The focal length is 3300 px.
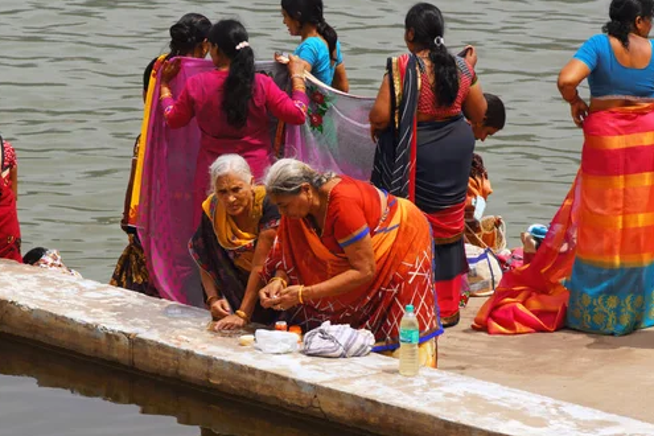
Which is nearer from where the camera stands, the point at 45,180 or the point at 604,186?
the point at 604,186

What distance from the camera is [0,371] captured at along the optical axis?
614 inches

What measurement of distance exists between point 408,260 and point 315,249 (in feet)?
1.36

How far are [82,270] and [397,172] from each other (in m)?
6.78

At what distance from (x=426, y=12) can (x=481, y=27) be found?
69.7 ft

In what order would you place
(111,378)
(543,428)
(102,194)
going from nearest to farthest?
(543,428) → (111,378) → (102,194)

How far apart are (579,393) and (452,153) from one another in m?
2.20

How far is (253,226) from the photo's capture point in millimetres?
15094

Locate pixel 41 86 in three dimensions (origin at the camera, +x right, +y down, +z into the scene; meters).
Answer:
(-2.76, -1.27, 31.90)

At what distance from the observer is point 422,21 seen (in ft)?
51.6

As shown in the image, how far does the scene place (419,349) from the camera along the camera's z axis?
47.1ft

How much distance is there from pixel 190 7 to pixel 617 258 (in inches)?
894

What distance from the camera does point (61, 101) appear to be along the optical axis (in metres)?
31.0

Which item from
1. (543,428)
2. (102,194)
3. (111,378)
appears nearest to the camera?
(543,428)

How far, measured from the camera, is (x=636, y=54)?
15.5m

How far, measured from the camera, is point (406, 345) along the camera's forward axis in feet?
44.5

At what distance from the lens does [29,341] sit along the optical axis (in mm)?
16031

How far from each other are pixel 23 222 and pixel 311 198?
10.8 meters

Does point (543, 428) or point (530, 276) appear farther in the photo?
point (530, 276)

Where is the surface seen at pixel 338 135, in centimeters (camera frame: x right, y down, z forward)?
(6, -42, 1686)

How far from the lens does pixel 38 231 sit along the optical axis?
23.9 metres

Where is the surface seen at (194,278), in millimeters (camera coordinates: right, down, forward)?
(-688, 313, 17156)

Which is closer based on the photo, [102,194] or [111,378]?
[111,378]
